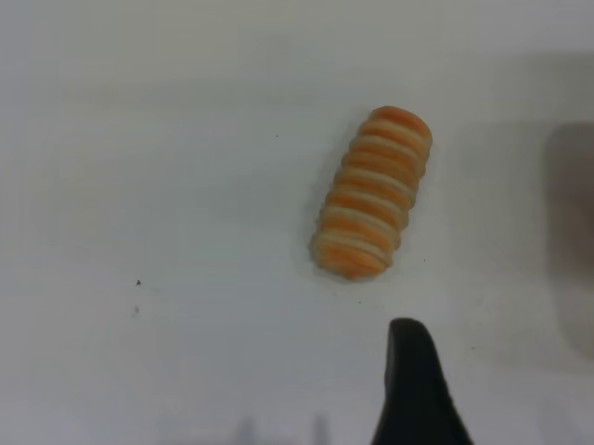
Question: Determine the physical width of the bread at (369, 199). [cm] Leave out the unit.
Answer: 5.6

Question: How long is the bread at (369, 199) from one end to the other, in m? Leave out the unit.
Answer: 0.127

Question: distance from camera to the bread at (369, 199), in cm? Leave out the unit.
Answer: 38.0

